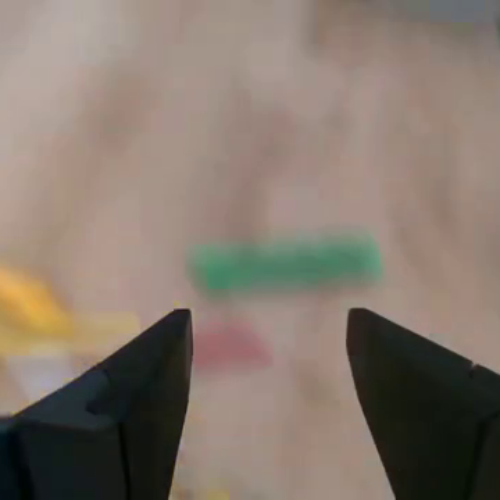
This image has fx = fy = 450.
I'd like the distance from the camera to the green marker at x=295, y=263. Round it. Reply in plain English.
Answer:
About 30 centimetres.
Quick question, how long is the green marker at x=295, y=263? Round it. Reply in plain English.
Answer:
My estimate is 13 centimetres.
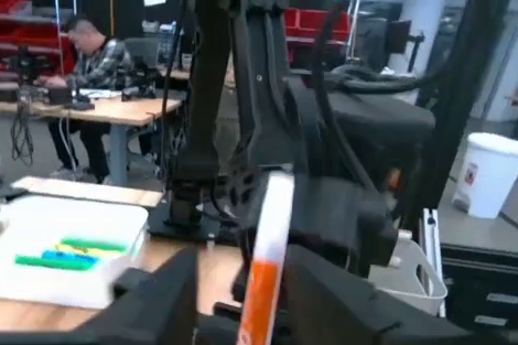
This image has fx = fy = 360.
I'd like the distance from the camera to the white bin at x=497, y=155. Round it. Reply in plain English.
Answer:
About 268 centimetres.
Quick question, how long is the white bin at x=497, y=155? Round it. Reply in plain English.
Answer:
My estimate is 66 centimetres.
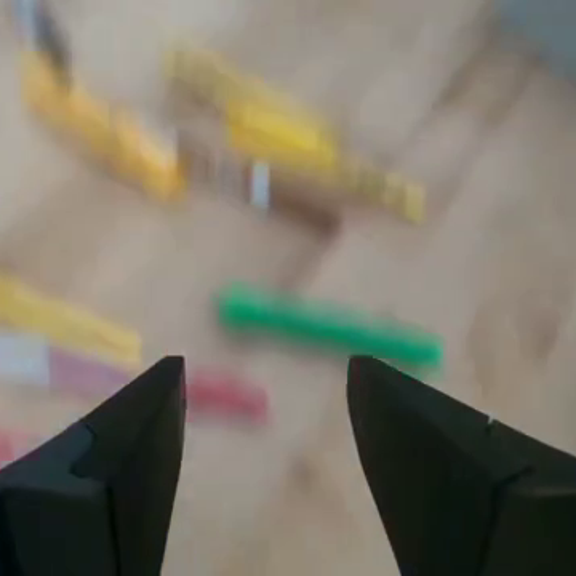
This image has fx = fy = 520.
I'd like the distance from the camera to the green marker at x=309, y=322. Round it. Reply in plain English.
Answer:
About 29 centimetres.
